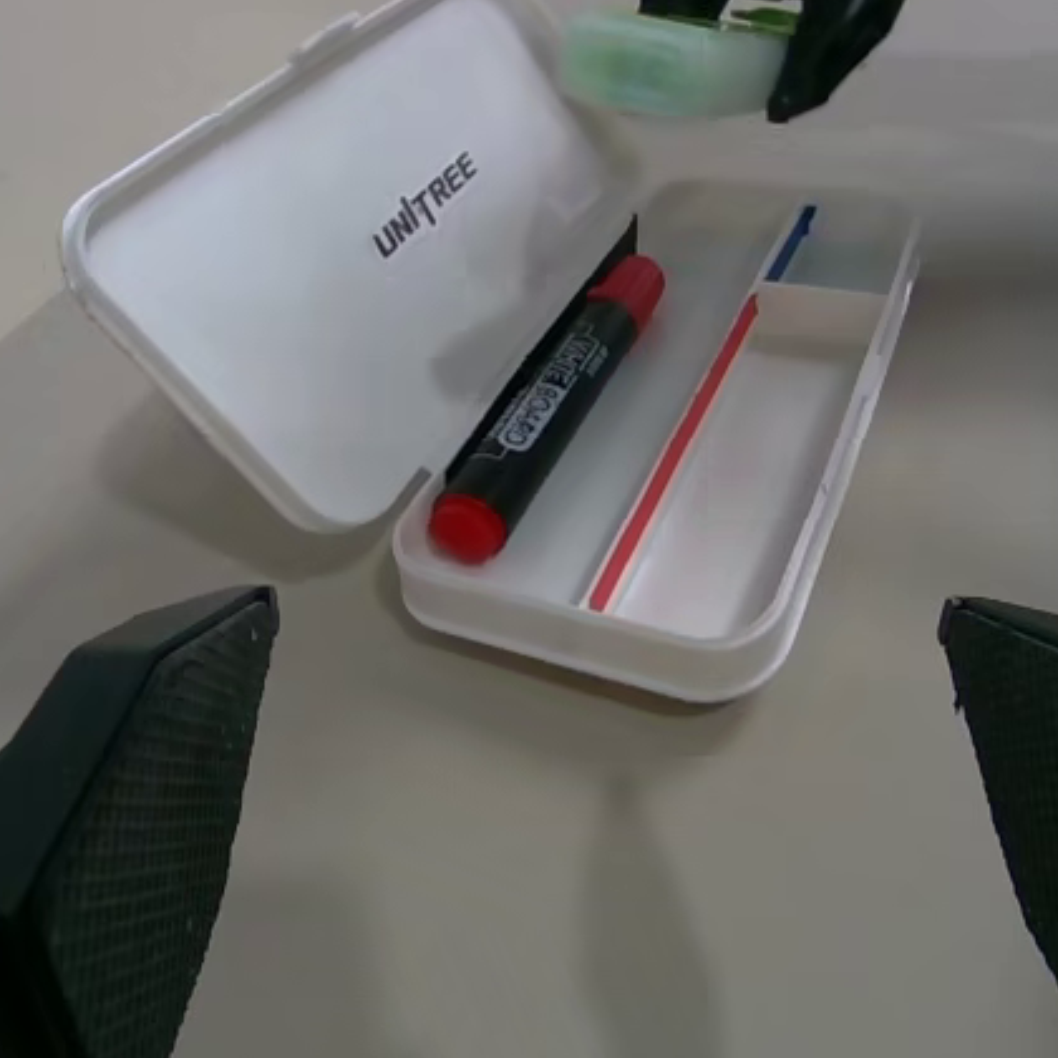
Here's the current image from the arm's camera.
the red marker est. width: 1.7 centimeters
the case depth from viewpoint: 22.3 centimeters
